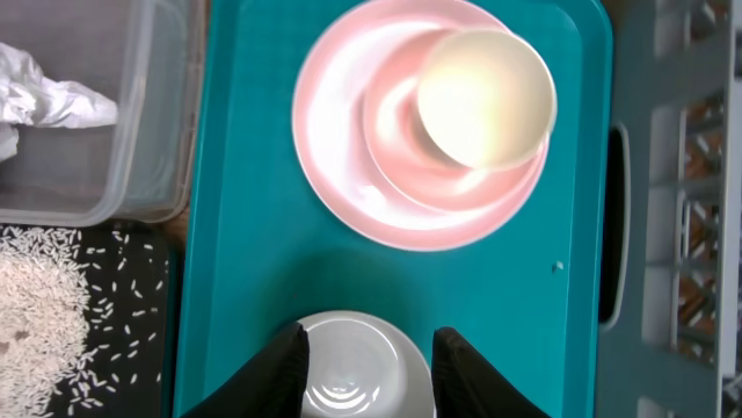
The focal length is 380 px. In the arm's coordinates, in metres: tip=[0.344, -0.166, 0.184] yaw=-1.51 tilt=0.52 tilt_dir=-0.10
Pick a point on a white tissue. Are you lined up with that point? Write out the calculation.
White tissue: at (42, 102)
Spot straight below the gripper: (347, 269)
Offset right in the image ≈ -0.200 m
Offset up in the image ≈ 0.109 m
Image right, in the arm's axes = (cos(yaw), sin(yaw)) = (cos(-1.51), sin(-1.51)) = (0.061, -0.998)
Image up, in the arm's axes = (-sin(yaw), cos(yaw)) = (0.998, 0.061)
Move = offset right · image right + offset up · image up = -0.200 · (0.061, -0.998) + 0.109 · (0.998, 0.061) = (0.097, 0.206) m
Goal = tip + move = (0.344, -0.166) + (0.097, 0.206) = (0.441, 0.040) m
Distance to move = √(0.097² + 0.206²) = 0.228 m
Lined up (within 0.02 m)? 0.228 ≥ 0.02, so no
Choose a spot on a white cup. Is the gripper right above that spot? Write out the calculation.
White cup: at (485, 86)
Spot straight below the gripper: (347, 269)
Offset right in the image ≈ 0.067 m
Offset up in the image ≈ 0.104 m
Image right, in the arm's axes = (cos(yaw), sin(yaw)) = (cos(-1.51), sin(-1.51)) = (0.061, -0.998)
Image up, in the arm's axes = (-sin(yaw), cos(yaw)) = (0.998, 0.061)
Move = offset right · image right + offset up · image up = 0.067 · (0.061, -0.998) + 0.104 · (0.998, 0.061) = (0.108, -0.061) m
Goal = tip + move = (0.344, -0.166) + (0.108, -0.061) = (0.452, -0.227) m
Distance to move = √(0.108² + (-0.061)²) = 0.124 m
Lined up (within 0.02 m)? 0.124 ≥ 0.02, so no
